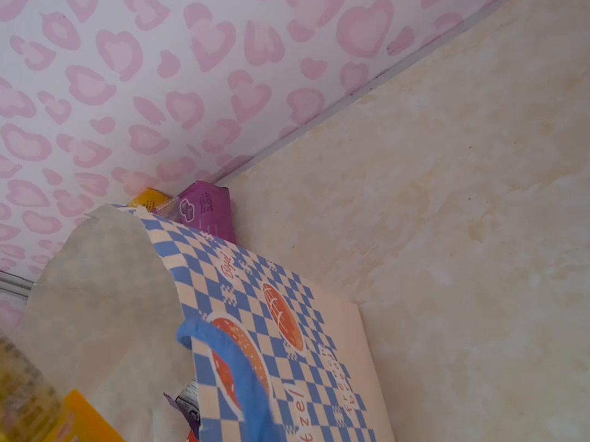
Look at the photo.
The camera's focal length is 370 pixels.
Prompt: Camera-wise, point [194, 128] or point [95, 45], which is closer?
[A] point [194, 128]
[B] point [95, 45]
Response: B

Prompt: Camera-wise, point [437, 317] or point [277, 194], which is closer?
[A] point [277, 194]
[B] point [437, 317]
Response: B

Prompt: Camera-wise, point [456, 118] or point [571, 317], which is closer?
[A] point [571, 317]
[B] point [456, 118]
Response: A

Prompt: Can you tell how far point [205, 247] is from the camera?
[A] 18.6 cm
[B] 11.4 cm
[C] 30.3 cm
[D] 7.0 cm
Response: A

